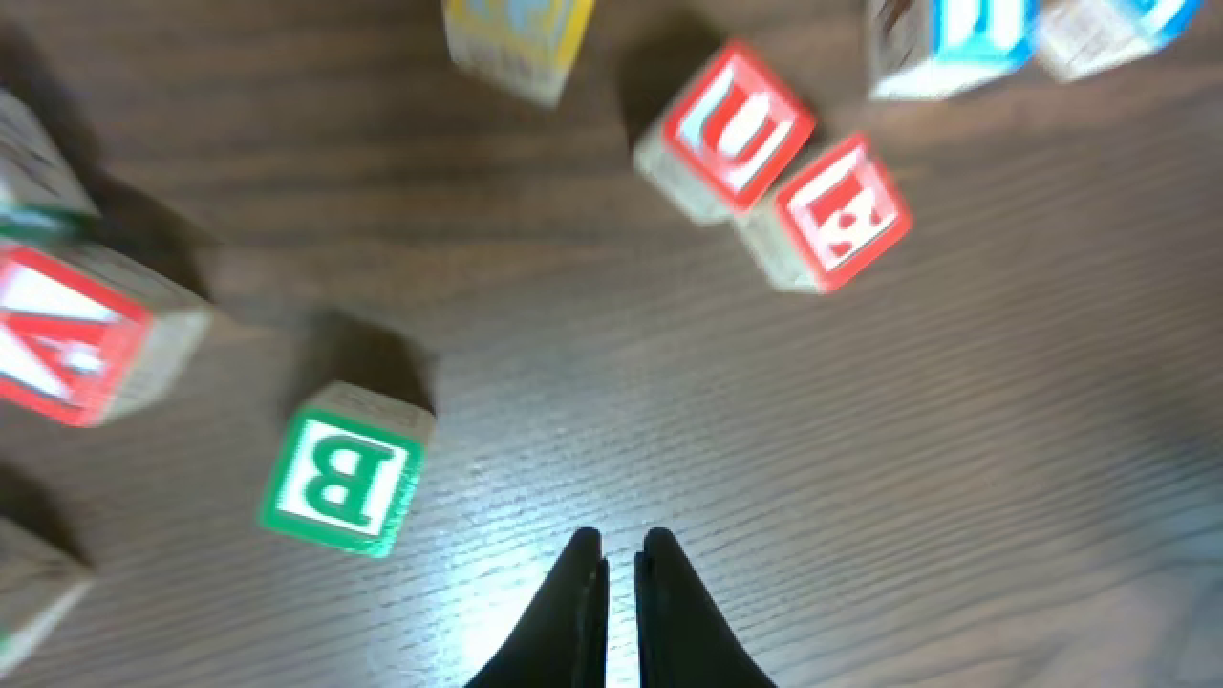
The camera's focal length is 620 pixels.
Centring the red-lettered cube at pixel column 834, row 218 horizontally in the frame: does it need to travel right or left?
Answer: left
If the robot picked up the green-edged cube at pixel column 48, row 209, would it need to carry it left or right to reach the red-lettered cube at pixel column 834, row 218?
Answer: right
Left or right: which way does the cow cube at pixel column 511, row 37 travel to reach the green-edged cube at pixel column 48, row 209 in this shot?
Answer: left
With respect to the picture, does the cow cube at pixel column 511, row 37 head down or up to reach the red-lettered cube at pixel column 834, row 218?
Answer: down
